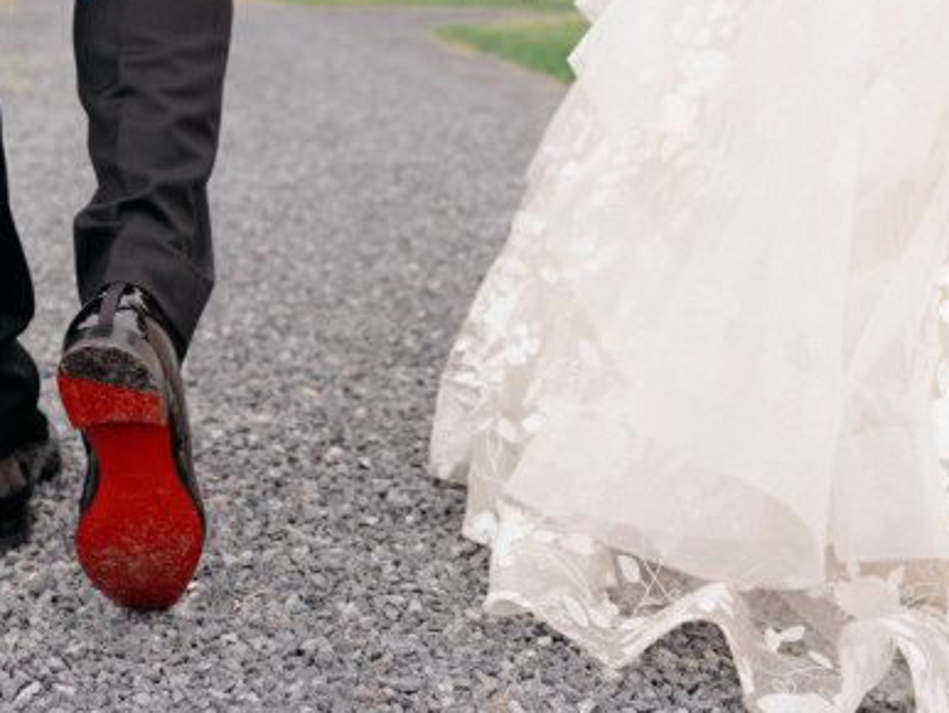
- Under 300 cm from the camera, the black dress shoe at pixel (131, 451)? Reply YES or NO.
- YES
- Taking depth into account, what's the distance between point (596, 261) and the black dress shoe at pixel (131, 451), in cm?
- 42 cm
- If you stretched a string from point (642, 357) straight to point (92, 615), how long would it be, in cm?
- 51 cm
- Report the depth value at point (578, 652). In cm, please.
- 178 cm
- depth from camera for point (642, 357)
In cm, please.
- 179 cm
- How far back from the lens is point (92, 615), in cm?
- 179 cm
